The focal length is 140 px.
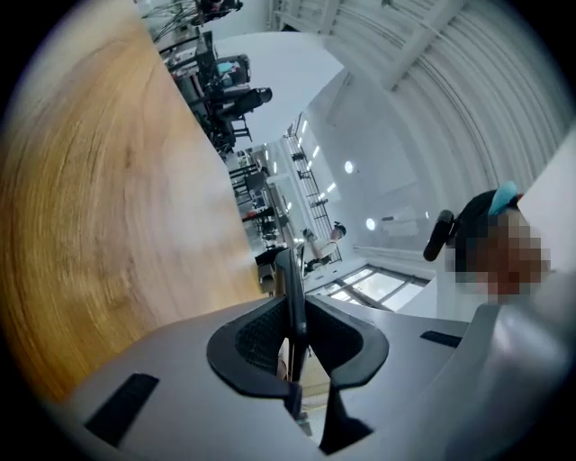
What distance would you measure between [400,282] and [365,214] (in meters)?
3.20

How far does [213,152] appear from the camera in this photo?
0.56m

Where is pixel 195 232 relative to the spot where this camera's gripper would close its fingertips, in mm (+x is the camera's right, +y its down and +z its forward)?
(-213, -46, 147)

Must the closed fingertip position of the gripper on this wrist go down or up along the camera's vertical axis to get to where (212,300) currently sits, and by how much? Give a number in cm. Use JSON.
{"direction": "down", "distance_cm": 8.9}

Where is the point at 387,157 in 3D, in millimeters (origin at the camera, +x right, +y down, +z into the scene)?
(3329, -2512, 3841)

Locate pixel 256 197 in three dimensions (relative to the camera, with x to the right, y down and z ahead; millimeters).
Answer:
(-1181, -1083, 4512)

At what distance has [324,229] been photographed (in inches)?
257.80

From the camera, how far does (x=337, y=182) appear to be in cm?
658.4

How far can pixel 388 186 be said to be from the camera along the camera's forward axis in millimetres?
4305

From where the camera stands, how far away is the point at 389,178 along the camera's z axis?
13.589ft

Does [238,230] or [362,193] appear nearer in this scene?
[238,230]

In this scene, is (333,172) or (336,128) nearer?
(336,128)

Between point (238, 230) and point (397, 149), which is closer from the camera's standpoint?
point (238, 230)

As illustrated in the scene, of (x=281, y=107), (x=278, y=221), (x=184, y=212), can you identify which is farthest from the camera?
(x=281, y=107)

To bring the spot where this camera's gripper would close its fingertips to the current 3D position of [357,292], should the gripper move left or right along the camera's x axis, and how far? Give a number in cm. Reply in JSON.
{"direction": "right", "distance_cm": 227.6}

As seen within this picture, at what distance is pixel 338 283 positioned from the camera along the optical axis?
5.28 meters

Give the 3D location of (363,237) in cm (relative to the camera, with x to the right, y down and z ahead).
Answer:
(353.3, 39.5, 628.1)

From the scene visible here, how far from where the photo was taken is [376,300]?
3.43 meters

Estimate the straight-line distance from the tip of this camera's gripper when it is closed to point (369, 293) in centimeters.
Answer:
500.1

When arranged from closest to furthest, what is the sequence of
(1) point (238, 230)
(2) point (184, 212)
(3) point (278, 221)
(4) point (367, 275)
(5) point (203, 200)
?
(2) point (184, 212) → (5) point (203, 200) → (1) point (238, 230) → (3) point (278, 221) → (4) point (367, 275)

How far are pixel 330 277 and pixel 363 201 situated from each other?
3.70 metres

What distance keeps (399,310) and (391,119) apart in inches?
210.86

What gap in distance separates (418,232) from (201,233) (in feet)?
18.25

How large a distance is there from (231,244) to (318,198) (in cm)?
655.1

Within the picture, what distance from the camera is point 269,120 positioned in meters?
3.39

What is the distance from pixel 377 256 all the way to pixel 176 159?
651.8cm

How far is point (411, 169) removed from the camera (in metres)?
3.20
